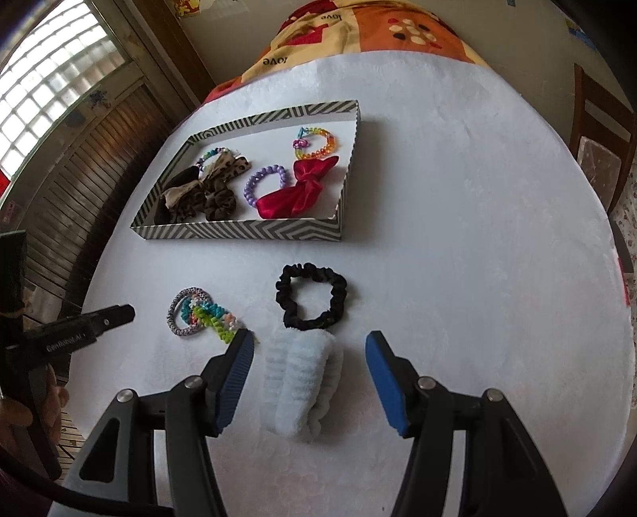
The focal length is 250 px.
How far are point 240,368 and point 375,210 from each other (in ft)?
0.642

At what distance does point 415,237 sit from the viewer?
0.700ft

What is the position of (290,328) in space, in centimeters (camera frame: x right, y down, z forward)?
(-2.1, 5.2, 17.5)

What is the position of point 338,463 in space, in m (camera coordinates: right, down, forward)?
(0.017, 0.155, 0.136)

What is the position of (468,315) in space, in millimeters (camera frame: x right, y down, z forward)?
(123, 44, 168)

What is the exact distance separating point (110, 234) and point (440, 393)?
2.328ft

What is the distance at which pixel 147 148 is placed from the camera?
0.538 metres

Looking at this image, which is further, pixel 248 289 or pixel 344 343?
pixel 248 289

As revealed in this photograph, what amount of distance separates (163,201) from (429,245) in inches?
13.34

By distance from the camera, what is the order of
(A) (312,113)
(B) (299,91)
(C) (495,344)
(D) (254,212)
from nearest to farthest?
(C) (495,344)
(D) (254,212)
(A) (312,113)
(B) (299,91)

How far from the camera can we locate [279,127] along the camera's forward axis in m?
0.364

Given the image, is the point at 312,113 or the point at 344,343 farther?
the point at 312,113

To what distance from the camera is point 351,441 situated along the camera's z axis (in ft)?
0.471

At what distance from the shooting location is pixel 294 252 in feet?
0.778

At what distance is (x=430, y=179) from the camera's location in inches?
9.54

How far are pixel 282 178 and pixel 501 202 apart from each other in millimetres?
259

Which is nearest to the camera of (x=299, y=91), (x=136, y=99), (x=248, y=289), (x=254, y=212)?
(x=248, y=289)

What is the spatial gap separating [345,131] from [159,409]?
14.24 inches

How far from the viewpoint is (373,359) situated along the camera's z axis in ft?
0.336

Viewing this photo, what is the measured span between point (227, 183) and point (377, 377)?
322 millimetres

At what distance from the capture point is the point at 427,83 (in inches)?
11.78

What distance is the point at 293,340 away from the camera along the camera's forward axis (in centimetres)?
16.2

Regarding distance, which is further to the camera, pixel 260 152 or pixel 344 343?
pixel 260 152
